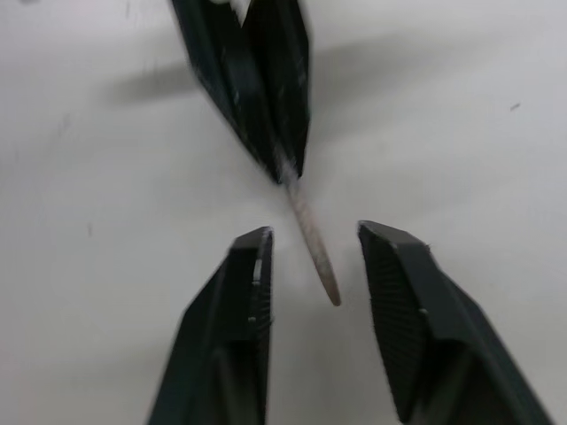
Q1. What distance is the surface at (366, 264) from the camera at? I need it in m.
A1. It's about 0.09 m away.

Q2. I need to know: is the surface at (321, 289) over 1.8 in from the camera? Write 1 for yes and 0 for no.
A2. 1

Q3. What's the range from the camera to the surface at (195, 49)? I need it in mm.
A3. Somewhere near 97 mm.

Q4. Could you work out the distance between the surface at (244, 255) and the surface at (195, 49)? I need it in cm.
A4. It comes to 6 cm.

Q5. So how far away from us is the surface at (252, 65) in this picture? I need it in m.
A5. It's about 0.10 m away.

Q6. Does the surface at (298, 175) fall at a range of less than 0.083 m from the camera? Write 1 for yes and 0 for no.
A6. 0

